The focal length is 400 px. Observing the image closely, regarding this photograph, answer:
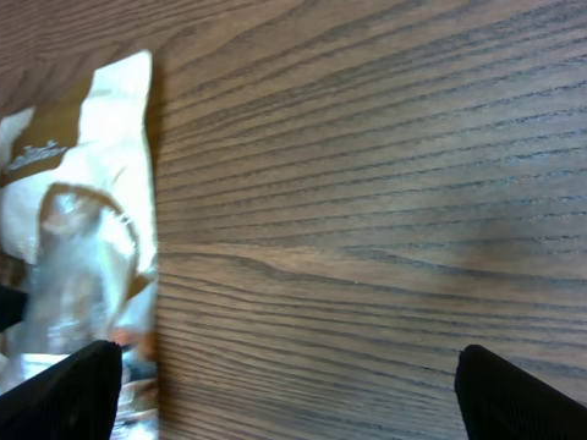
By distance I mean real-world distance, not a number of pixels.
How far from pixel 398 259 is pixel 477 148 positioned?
0.053 meters

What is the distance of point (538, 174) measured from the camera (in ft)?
0.475

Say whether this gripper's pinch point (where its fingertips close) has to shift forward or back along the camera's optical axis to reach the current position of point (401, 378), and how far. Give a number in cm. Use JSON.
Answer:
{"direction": "forward", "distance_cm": 6.6}

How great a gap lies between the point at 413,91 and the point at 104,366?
0.485ft

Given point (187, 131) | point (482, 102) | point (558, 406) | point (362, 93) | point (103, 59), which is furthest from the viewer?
point (103, 59)

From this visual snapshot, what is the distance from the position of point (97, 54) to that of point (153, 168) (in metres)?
0.090

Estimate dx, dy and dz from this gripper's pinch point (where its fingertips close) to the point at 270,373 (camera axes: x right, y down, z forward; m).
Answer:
(-0.010, 0.037, 0.091)

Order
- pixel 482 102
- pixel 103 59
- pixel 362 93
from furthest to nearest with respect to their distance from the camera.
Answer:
pixel 103 59, pixel 362 93, pixel 482 102

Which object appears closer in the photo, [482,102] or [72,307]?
[482,102]

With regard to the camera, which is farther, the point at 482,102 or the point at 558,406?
the point at 482,102

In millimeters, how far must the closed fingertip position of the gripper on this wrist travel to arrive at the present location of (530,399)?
50

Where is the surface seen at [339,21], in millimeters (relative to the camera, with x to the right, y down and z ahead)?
(21, -91, 180)

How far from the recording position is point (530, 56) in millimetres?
147

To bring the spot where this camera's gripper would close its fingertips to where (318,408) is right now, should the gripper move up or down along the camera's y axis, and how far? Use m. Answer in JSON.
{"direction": "down", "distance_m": 0.049}

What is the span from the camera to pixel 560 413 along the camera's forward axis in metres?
0.062

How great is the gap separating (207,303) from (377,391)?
9.2cm

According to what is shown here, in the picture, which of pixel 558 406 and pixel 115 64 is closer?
pixel 558 406

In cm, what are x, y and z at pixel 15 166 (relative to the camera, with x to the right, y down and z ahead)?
(-16.8, -3.2, 23.6)

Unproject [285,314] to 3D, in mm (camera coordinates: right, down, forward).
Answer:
(-4, 44, 184)

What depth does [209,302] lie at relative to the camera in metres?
0.202

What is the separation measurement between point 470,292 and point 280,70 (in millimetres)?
131

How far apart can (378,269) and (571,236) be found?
0.230 ft

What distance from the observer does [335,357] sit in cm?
17.3

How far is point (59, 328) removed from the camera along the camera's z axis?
223 millimetres

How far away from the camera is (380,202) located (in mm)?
168

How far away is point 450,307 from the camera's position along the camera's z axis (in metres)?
0.155

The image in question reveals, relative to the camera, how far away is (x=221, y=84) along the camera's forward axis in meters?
0.205
